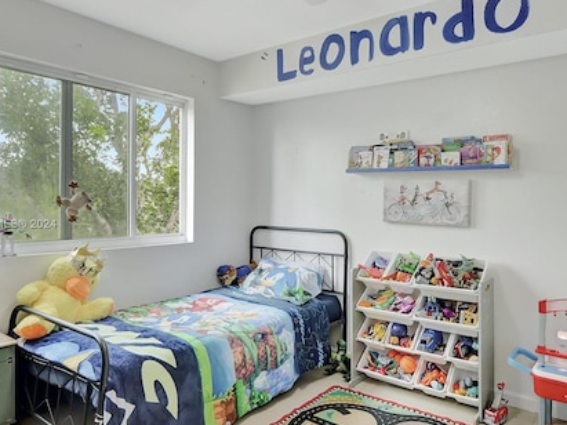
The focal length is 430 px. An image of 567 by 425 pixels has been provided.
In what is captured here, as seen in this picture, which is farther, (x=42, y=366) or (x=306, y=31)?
(x=306, y=31)

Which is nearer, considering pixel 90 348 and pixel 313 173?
pixel 90 348

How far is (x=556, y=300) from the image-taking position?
2.49 meters

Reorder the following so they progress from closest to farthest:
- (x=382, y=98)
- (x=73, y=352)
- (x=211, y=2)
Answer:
(x=73, y=352) < (x=211, y=2) < (x=382, y=98)

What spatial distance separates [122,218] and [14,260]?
822 mm

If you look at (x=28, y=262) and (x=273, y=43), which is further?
(x=273, y=43)

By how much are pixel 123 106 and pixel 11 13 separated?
34.8 inches

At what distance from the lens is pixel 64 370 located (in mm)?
2313

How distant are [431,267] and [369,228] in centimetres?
69

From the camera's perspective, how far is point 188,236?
12.6 ft

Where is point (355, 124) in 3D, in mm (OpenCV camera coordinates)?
(595, -714, 3536)

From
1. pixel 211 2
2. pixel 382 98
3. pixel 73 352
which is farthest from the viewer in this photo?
pixel 382 98

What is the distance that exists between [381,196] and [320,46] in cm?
121

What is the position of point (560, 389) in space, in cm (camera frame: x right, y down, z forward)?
(151, 96, 221)

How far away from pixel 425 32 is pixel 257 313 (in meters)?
2.15

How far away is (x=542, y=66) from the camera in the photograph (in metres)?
2.64

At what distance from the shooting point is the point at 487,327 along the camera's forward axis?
2697 mm

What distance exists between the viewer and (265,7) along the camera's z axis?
9.28 ft

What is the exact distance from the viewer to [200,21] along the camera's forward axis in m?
3.09

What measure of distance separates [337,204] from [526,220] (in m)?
1.48

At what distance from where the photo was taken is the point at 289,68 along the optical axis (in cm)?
341

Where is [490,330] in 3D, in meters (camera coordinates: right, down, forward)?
(1.38, 0.78, 2.75)

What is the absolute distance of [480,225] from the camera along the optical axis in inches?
115
